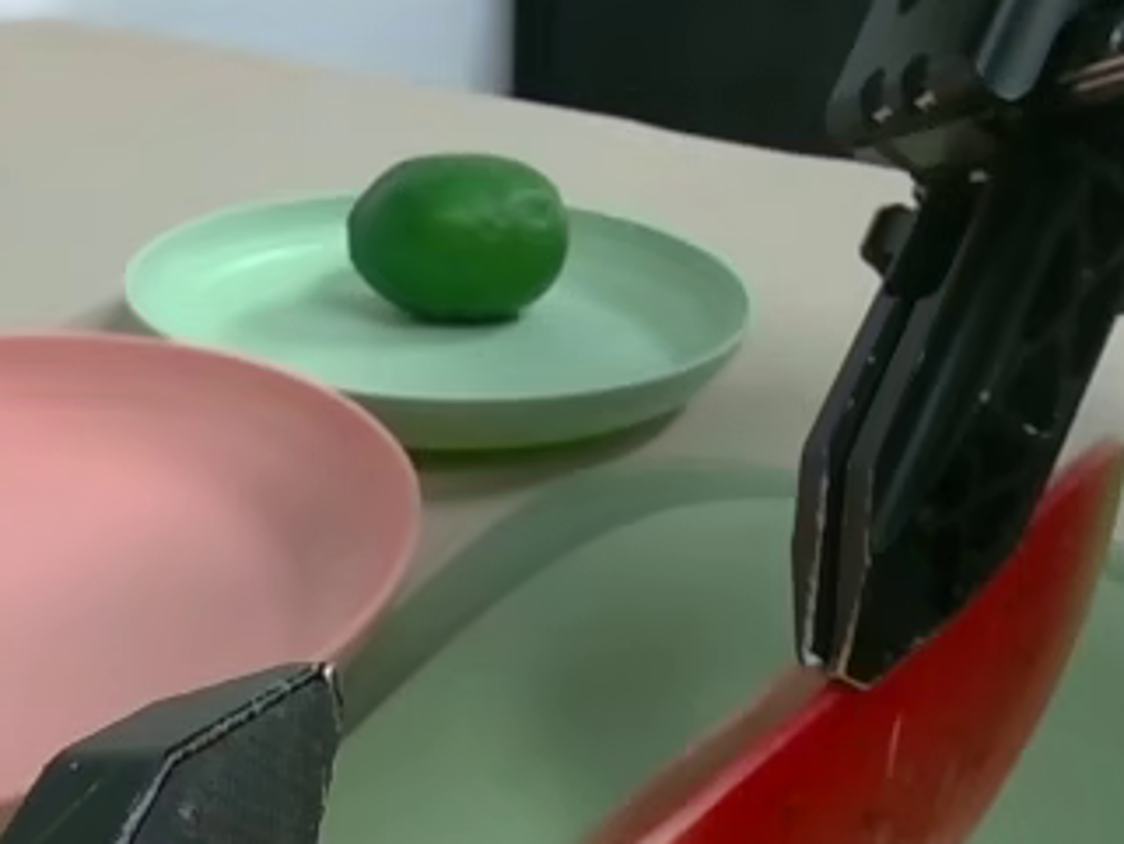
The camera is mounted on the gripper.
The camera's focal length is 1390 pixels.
[INFO] the green fruit at pixel (456, 232) width estimate (centimeters): 6.8
